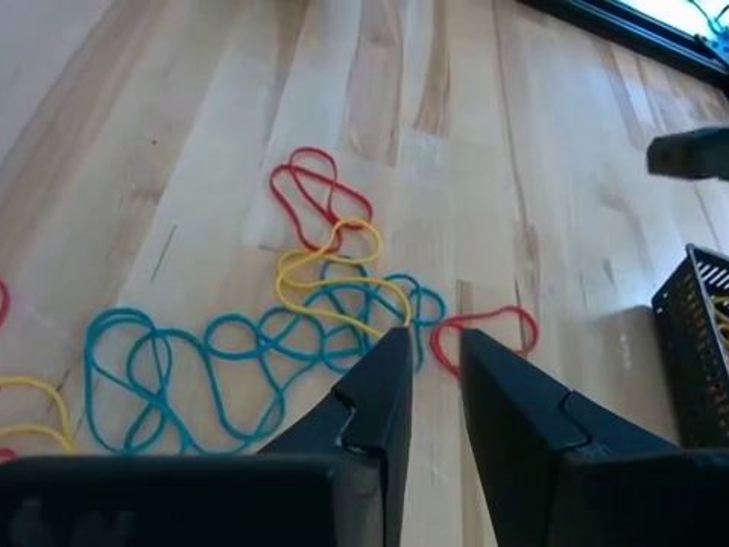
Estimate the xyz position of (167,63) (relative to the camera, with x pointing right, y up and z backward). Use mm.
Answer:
(-128, 138, -332)

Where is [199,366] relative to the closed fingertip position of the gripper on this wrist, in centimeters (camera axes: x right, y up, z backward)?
(-9.4, -2.5, -12.7)

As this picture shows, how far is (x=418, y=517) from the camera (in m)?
0.23

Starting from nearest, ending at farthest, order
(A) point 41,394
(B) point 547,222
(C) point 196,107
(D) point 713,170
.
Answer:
(A) point 41,394 < (D) point 713,170 < (C) point 196,107 < (B) point 547,222

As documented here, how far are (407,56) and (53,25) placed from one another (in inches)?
10.06

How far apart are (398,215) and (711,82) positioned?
1.858 feet

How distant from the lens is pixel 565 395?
0.240 ft

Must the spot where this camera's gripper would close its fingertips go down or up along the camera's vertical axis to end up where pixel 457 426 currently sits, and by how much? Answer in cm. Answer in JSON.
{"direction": "down", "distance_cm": 6.2}

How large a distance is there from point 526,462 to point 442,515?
0.600 ft

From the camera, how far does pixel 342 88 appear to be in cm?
37.4

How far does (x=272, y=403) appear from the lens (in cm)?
23.5

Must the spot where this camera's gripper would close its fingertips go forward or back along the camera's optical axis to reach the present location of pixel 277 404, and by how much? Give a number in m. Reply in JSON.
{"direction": "forward", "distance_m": 0.128}

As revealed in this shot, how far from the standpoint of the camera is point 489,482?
8.6cm

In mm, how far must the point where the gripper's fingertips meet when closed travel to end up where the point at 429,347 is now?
171

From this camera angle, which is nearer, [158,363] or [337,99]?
[158,363]

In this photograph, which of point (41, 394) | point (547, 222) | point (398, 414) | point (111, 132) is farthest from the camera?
point (547, 222)

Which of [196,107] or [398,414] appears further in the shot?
[196,107]

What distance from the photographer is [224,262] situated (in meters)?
0.27

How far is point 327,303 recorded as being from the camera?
27.2 centimetres

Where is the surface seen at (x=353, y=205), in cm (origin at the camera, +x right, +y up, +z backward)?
(-0.7, 4.3, -31.6)

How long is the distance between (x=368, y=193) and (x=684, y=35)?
1.915 feet

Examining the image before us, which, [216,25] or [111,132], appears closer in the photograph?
[111,132]

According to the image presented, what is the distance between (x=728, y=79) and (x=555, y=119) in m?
0.36

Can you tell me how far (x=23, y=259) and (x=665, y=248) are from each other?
438mm

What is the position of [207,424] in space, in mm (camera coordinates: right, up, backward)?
(-69, -66, -223)

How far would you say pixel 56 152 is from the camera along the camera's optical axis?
10.72 inches

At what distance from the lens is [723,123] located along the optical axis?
0.56 meters
